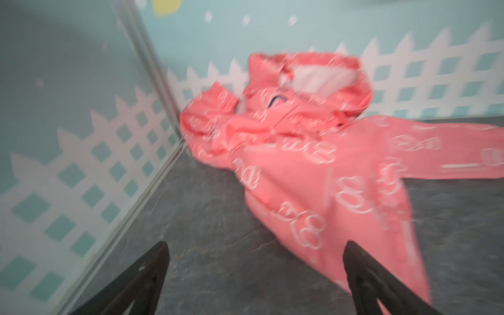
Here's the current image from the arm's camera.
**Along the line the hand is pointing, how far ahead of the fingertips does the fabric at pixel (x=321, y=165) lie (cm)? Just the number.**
13

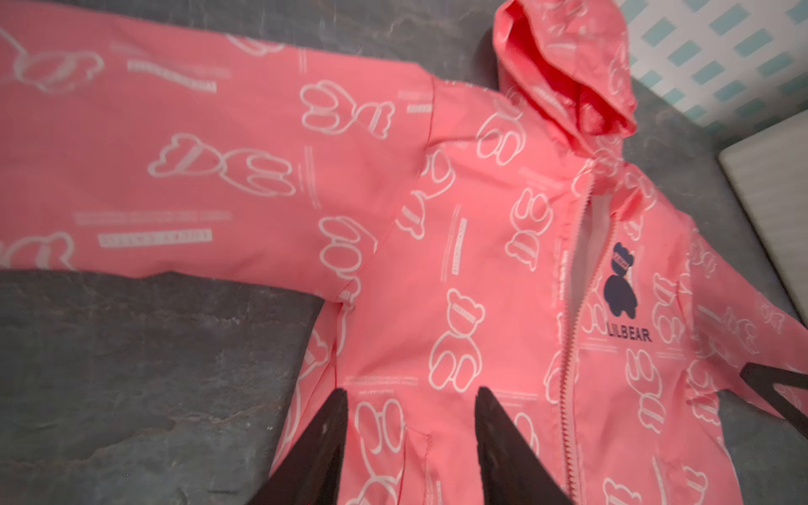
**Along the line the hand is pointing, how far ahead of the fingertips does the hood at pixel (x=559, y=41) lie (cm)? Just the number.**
26

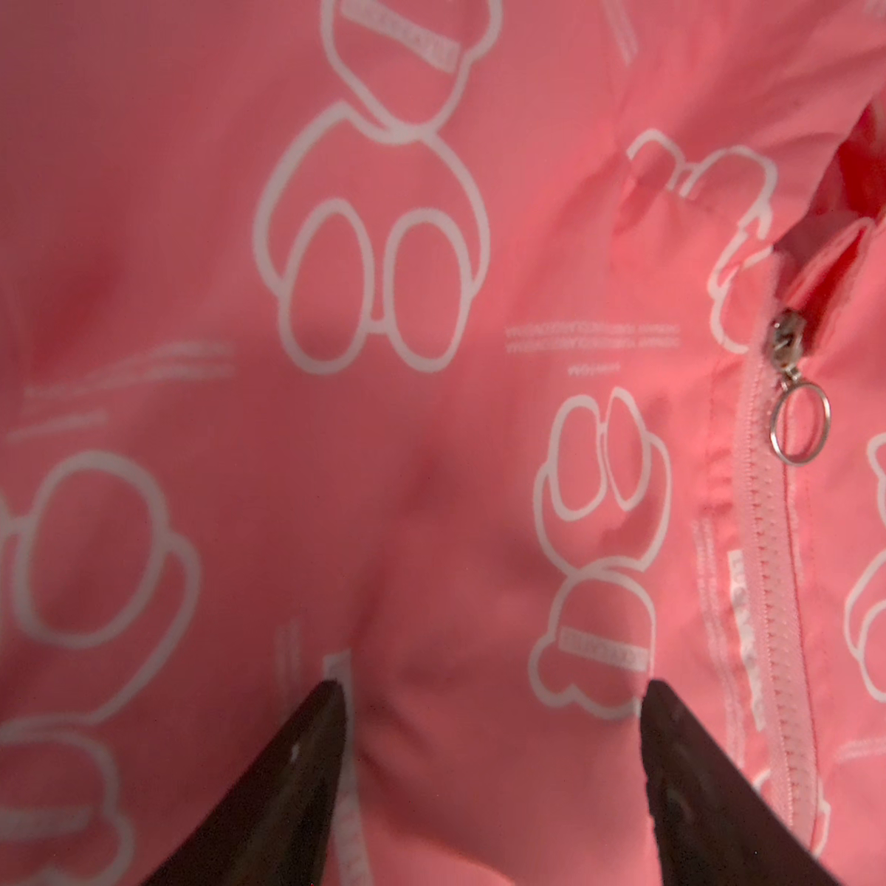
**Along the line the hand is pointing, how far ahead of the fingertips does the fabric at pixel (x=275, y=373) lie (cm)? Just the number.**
2

